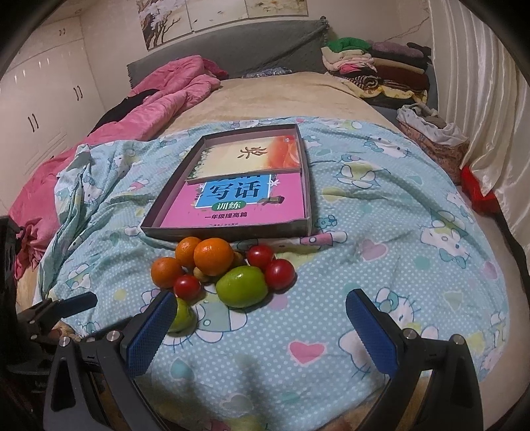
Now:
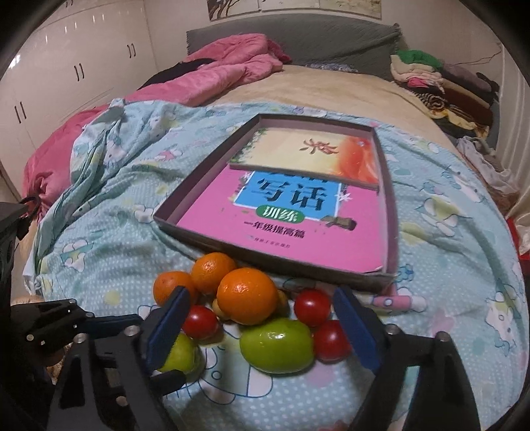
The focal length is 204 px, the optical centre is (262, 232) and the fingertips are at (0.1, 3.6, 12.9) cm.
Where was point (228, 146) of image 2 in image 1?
[183, 167]
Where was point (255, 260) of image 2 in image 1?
[215, 235]
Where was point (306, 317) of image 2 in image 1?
[256, 262]
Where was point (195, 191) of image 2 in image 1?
[166, 205]
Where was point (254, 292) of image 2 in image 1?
[215, 247]
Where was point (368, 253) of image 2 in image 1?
[294, 214]
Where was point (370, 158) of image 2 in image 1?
[293, 149]
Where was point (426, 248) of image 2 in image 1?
[347, 202]
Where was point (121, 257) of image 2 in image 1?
[121, 264]
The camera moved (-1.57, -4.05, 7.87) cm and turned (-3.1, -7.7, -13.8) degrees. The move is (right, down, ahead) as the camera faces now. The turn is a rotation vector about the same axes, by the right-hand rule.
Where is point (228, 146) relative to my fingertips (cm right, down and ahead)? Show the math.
In image 1: (183, 167)
Lens distortion: small
With the camera's turn undone = (183, 167) rotated by (3.1, 7.7, 13.8) degrees = (230, 144)
Shift in x = 230 - 228 = 2 px, too small to triangulate
Depth ≈ 28.6 cm
Right of the camera ≈ -5.2 cm
Down from the camera ≈ -13.1 cm
From the fingertips = (right, down, depth) - fingertips = (-5.2, -13.1, 28.6) - (0.1, 3.6, 12.9) = (-5.3, -16.7, 15.7) cm
Between the fingers? no
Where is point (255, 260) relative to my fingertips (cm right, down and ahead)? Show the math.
In image 1: (215, 235)
Lens distortion: small
With the camera's turn undone = (215, 235) rotated by (3.1, 7.7, 13.8) degrees = (245, 216)
Shift in y = 216 - 260 = -44 px
Pixels from centre = 216 - 232 = -16 px
Depth = (focal length * move down - pixels from centre * move ahead) / shift = (204 * (-4.05) - (-16) * 7.87) / (-44) = (-826.2 - (-125.92)) / (-44) = -700.28 / (-44) = 15.9 cm
Right of the camera = (x - centre x) * depth / focal length = (255 - 262) * 15.9 / 204 = -0.5 cm
Down from the camera = (y - centre y) * depth / focal length = (260 - 232) * 15.9 / 204 = 2.2 cm
From the fingertips = (right, down, depth) - fingertips = (-0.5, 2.2, 15.9) - (0.1, 3.6, 12.9) = (-0.6, -1.4, 3.0) cm
Between the fingers? no
